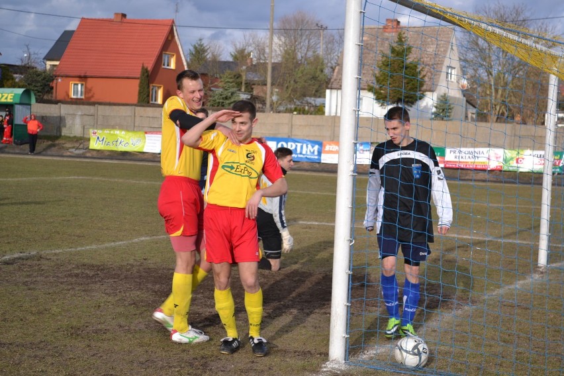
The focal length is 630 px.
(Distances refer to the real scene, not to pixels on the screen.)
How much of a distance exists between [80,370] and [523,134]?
2496 centimetres

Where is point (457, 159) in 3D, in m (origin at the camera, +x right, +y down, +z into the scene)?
(7.24, -1.16, 25.97)

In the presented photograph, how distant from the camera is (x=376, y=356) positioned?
4.78 metres

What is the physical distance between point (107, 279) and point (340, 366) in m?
3.23

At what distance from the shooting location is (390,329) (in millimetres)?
5262

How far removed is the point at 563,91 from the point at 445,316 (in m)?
4.75

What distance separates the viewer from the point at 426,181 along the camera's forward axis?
531cm

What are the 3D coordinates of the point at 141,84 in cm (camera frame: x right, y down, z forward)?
(-1036, -766, 4644)

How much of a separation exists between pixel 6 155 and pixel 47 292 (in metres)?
22.4

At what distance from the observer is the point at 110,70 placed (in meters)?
49.2

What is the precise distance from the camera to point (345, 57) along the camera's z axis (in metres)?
4.54

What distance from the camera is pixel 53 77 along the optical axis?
5166 centimetres

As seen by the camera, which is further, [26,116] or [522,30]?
[26,116]

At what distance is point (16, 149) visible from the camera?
1227 inches

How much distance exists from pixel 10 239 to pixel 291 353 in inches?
214

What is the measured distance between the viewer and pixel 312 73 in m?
60.2

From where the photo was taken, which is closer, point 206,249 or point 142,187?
point 206,249

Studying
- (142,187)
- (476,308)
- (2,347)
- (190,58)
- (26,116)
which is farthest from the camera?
(190,58)

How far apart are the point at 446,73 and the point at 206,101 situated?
47.9 metres

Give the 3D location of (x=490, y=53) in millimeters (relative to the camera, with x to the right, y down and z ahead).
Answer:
(2068, -1327, 6215)

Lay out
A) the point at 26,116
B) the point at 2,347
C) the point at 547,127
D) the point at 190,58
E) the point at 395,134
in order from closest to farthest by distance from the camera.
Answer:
the point at 2,347
the point at 395,134
the point at 547,127
the point at 26,116
the point at 190,58

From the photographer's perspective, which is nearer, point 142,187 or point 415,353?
point 415,353

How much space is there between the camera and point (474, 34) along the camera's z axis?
5.43m
